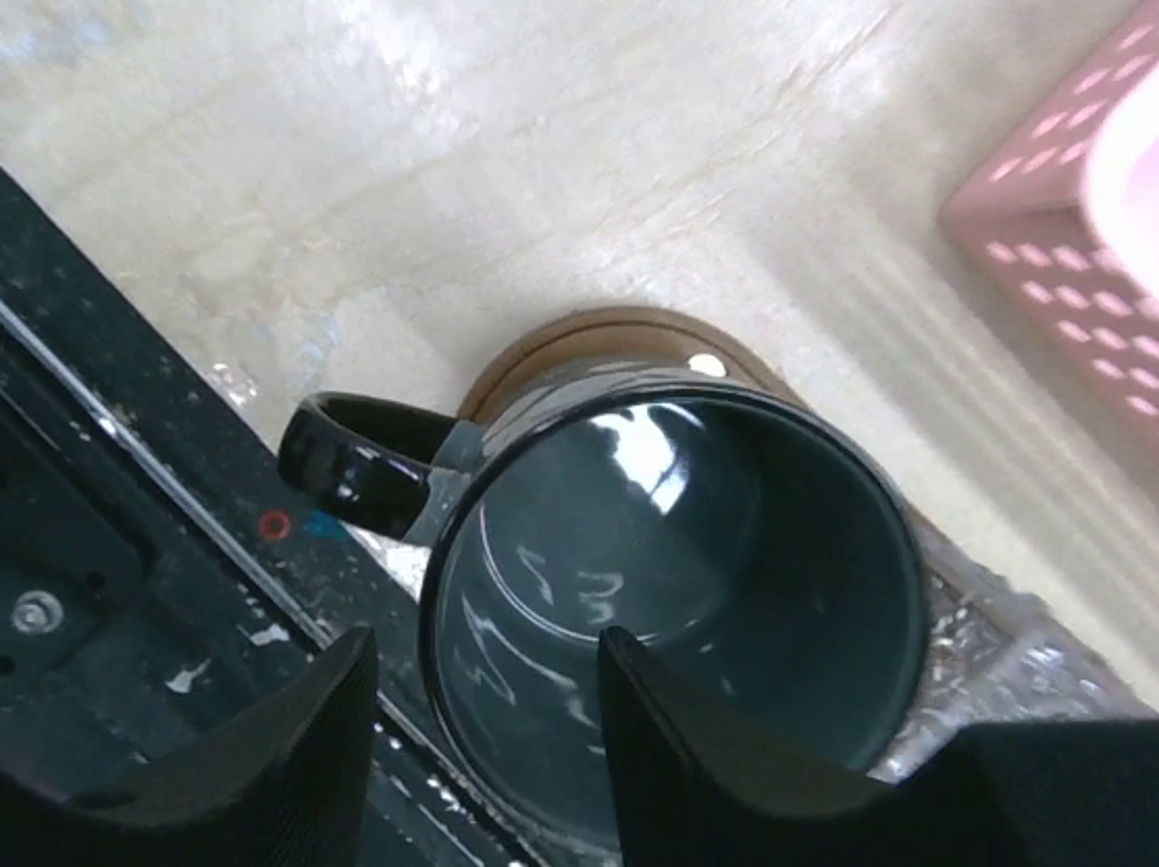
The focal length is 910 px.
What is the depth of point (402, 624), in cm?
28.5
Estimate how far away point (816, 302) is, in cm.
26.2
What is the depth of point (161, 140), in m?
0.254
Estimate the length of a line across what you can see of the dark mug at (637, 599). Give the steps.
Real size ≈ 8.8 cm
Edge pixels: (420, 626), (920, 565)
Size in pixels = √((920 − 420)² + (626 − 565)²) = 504 px
